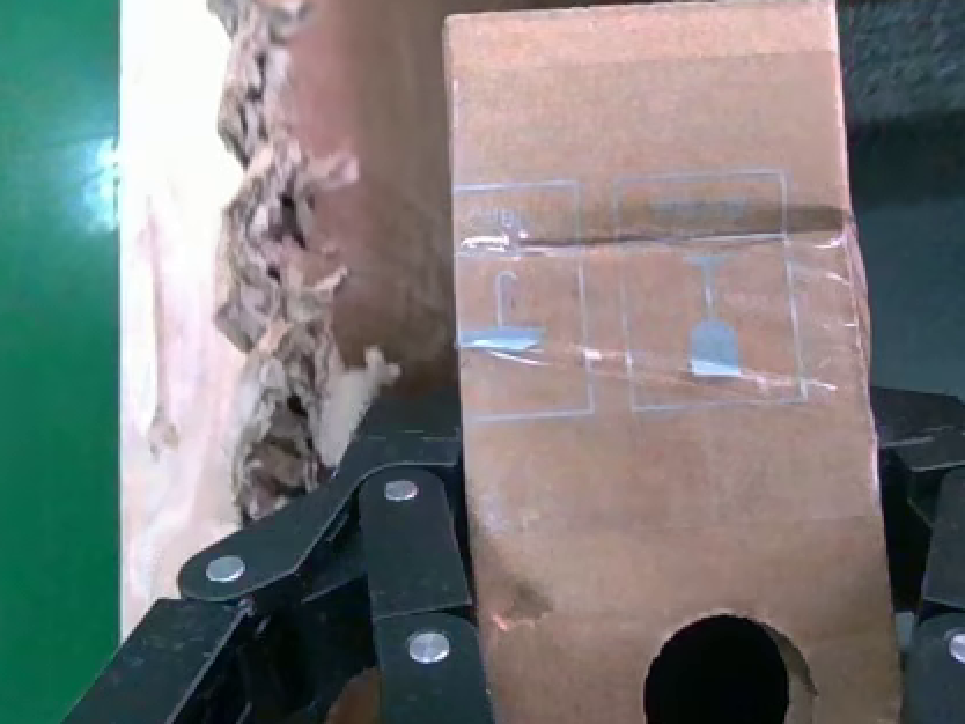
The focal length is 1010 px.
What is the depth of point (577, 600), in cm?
12.7
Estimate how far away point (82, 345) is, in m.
0.401
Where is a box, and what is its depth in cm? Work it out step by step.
Position in the image: (669, 456)
Endpoints: (463, 426), (867, 398)
Size in pixels = sqrt((867 - 463)^2 + (426 - 398)^2) = 405 px
Actual size: about 5.2 cm
Distance from the camera = focal length * actual size / size in pixels = 1010 * 5.2 / 405 = 13.0 cm
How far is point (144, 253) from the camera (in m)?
0.392
